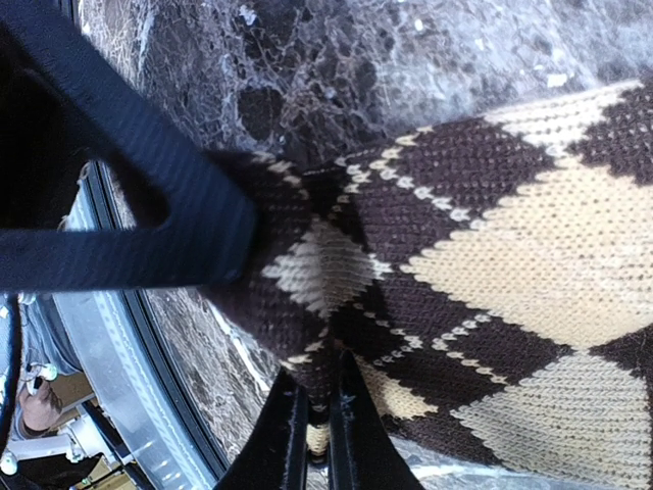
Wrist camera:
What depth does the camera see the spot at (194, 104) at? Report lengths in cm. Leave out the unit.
10.7

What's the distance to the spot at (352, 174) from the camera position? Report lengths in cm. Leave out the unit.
7.0

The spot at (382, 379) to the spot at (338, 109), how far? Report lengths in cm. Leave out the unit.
6.5

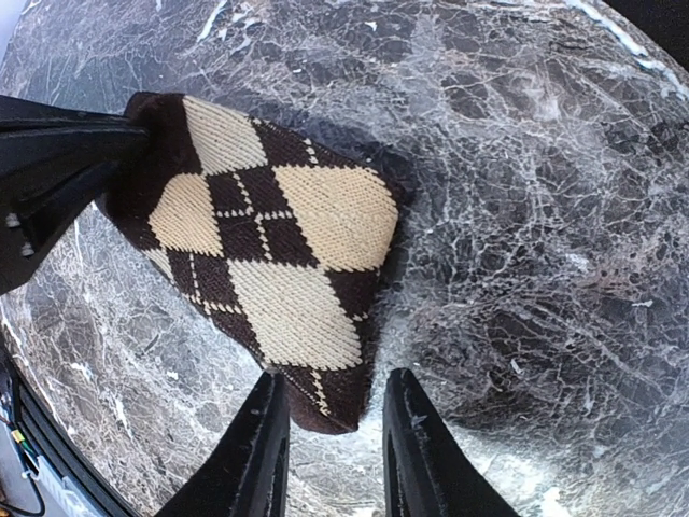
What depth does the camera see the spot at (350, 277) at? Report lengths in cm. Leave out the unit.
11.3

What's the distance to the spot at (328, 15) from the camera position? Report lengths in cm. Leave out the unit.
13.1

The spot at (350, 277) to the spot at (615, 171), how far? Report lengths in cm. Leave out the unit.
9.6

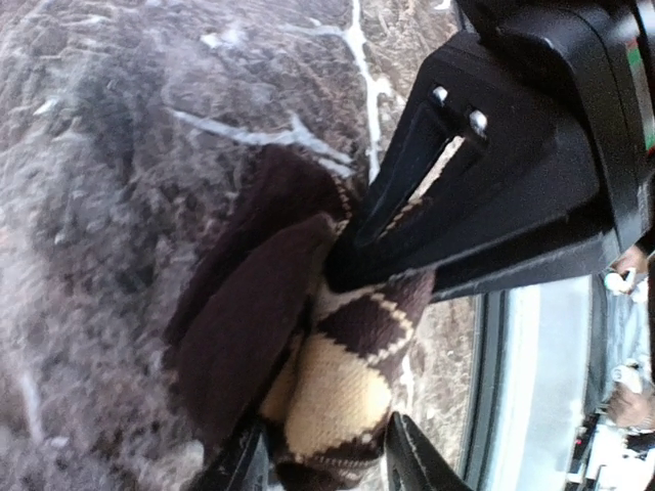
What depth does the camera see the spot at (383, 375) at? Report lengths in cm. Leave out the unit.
8.4

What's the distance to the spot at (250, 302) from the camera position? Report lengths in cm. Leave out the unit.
10.1

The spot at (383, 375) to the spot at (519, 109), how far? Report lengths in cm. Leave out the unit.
7.0

